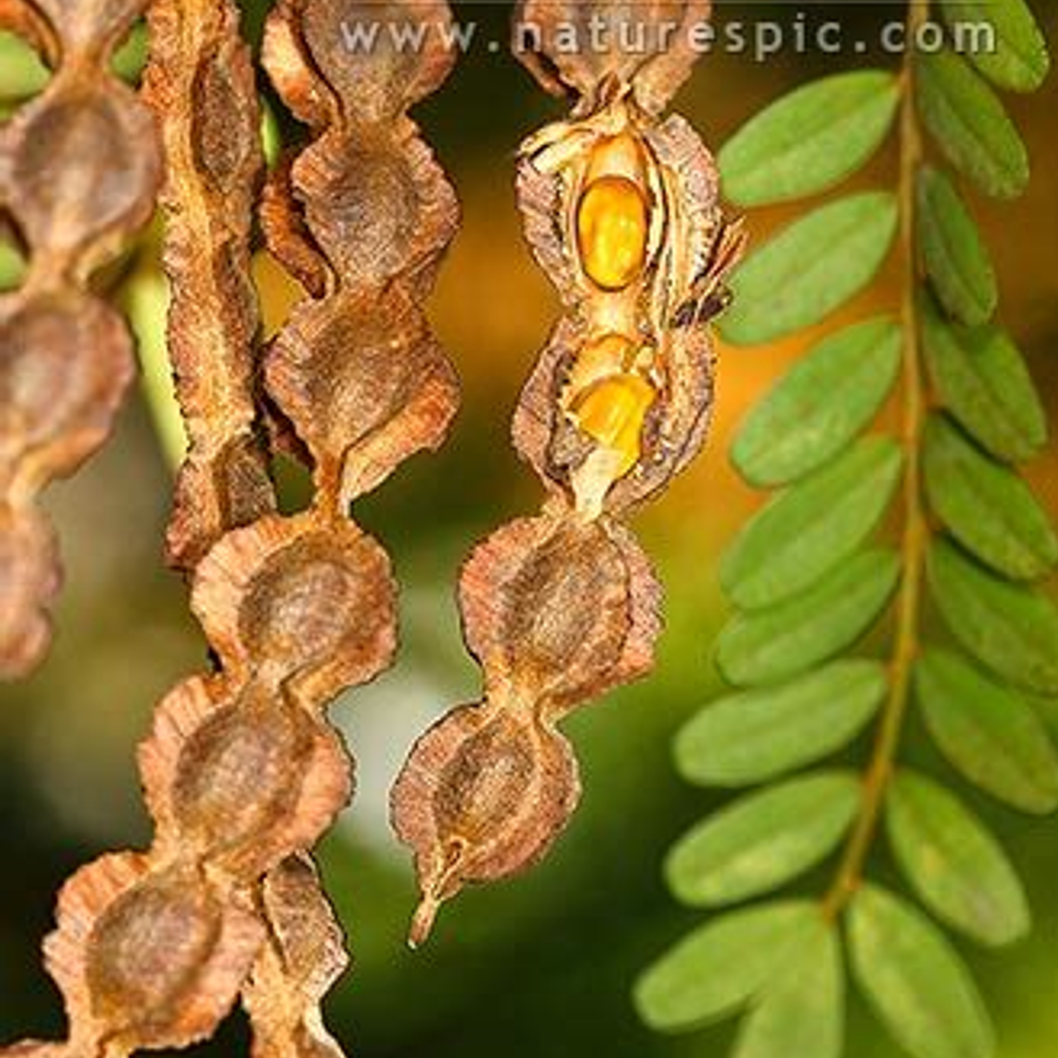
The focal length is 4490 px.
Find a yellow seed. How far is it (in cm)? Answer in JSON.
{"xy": [612, 233], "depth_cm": 25.5}
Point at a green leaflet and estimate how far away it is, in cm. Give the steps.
Position in the image: (779, 725)
Edges: (676, 763), (882, 686)
Apparent size = sqrt((882 - 676)^2 + (763 - 686)^2) = 220 px
Real size: about 1.6 cm
Distance from the camera = focal length * real size / apparent size = 4490 * 1.6 / 220 = 32.7 cm
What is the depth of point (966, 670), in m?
0.327
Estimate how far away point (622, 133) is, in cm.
25.8
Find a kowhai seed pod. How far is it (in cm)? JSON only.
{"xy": [577, 168], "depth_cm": 25.7}
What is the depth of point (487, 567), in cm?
25.3
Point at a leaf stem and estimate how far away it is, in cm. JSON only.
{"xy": [914, 162], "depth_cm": 31.6}
